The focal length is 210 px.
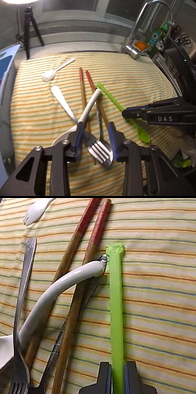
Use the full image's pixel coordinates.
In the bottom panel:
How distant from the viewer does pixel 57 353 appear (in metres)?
0.154

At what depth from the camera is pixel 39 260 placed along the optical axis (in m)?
0.195

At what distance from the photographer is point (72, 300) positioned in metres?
0.160

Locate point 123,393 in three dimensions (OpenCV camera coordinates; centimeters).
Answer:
(1.4, 5.6, 11.5)

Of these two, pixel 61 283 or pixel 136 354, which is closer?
pixel 136 354

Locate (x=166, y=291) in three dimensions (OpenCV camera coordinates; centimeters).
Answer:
(4.2, -0.3, 12.6)

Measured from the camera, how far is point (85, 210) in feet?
0.593

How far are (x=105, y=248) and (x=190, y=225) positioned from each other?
65 millimetres

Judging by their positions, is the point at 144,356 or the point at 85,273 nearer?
the point at 144,356

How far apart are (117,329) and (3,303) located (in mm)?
132

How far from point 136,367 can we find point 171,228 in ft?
0.311

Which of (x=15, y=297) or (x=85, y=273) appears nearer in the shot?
(x=85, y=273)

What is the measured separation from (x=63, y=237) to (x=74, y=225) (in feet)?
0.048

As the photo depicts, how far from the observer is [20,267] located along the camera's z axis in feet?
0.681

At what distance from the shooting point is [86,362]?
0.464ft

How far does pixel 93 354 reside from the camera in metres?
0.141

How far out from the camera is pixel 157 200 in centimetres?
15.0
